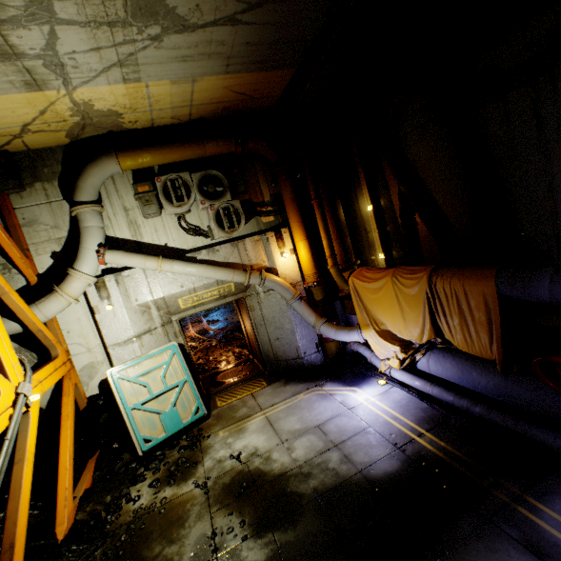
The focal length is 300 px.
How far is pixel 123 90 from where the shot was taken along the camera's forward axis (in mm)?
5750

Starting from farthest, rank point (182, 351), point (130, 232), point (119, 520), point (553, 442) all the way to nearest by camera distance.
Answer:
point (182, 351) → point (130, 232) → point (119, 520) → point (553, 442)

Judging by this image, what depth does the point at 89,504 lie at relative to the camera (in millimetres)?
5427

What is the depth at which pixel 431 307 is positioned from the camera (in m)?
5.68

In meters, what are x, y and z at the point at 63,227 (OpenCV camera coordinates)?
(-5.02, -1.22, 7.15)

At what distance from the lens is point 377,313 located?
709 cm

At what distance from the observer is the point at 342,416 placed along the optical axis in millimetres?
6081

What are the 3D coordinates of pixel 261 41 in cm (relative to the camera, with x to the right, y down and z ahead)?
(-33, -422, 544)

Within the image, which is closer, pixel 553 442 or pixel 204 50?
pixel 553 442

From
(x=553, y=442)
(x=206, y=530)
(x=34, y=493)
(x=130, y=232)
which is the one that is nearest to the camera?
(x=553, y=442)

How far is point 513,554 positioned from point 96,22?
314 inches

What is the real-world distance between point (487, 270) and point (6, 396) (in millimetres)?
7415

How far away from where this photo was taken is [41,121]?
5.98 m

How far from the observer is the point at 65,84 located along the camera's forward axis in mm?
5163

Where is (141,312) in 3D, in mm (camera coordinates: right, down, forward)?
(-3396, 804, 7513)

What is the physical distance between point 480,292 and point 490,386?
162cm

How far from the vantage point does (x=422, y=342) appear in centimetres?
619

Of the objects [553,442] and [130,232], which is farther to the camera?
[130,232]

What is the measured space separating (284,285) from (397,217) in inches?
131

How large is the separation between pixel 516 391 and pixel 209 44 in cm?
740

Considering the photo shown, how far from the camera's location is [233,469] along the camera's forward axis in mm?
5488

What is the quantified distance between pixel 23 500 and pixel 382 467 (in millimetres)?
5067
